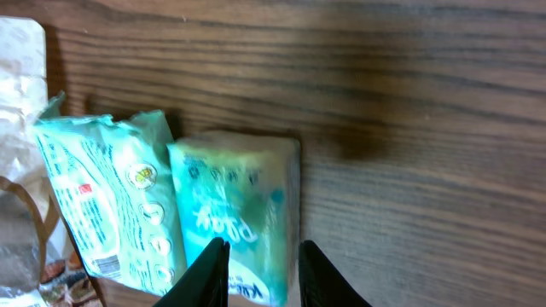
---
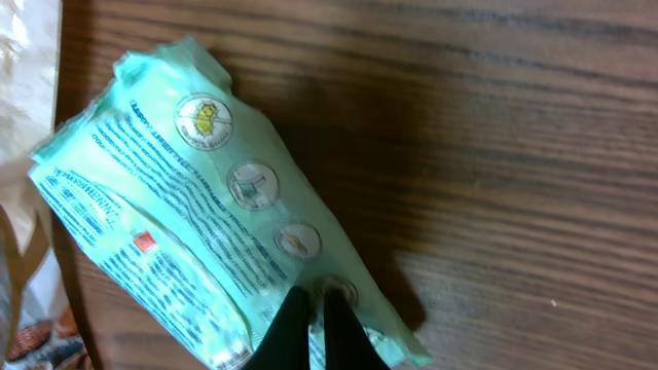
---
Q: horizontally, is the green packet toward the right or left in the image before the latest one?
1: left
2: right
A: 1
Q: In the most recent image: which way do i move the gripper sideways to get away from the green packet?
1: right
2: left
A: 1
